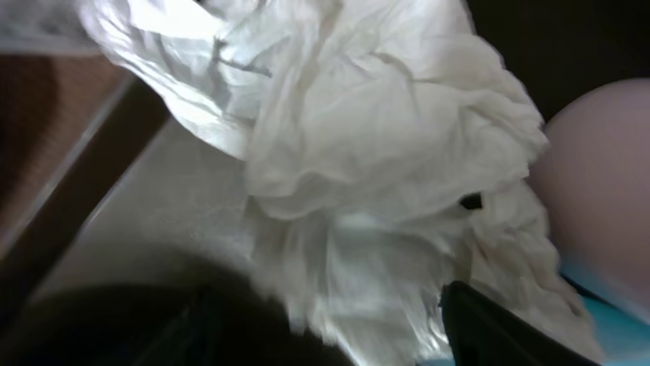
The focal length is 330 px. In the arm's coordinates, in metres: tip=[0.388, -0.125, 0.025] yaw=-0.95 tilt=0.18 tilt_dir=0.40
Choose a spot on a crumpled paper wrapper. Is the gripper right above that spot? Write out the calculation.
Crumpled paper wrapper: at (354, 153)
Going straight down, the gripper lands at: (322, 263)
Gap right in the image ≈ 0.010 m
Gap up in the image ≈ 0.040 m
Image right, in the arm's axes = (cos(yaw), sin(yaw)) = (cos(-0.95), sin(-0.95)) = (0.582, -0.813)
Image up, in the arm's axes = (-sin(yaw), cos(yaw)) = (0.813, 0.582)
Move = gap right × image right + gap up × image up = 0.010 × (0.582, -0.813) + 0.040 × (0.813, 0.582) = (0.038, 0.015) m
Goal = tip + move = (0.388, -0.125) + (0.038, 0.015) = (0.426, -0.110) m
Distance to move = √(0.038² + 0.015²) = 0.041 m
Lined up (within 0.02 m)? 0.041 ≥ 0.02, so no
